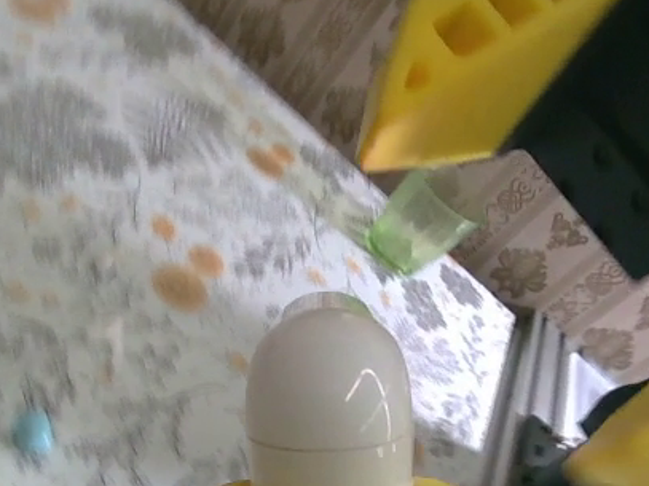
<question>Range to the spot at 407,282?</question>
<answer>It's roughly 24.0 inches from the lens.</answer>
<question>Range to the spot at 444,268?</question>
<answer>It's roughly 26.7 inches from the lens.</answer>
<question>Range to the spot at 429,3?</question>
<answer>It's roughly 5.0 inches from the lens.</answer>
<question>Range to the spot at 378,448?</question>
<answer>It's roughly 2.7 inches from the lens.</answer>
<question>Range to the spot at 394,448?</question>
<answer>It's roughly 2.8 inches from the lens.</answer>
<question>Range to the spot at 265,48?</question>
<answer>It's roughly 30.4 inches from the lens.</answer>
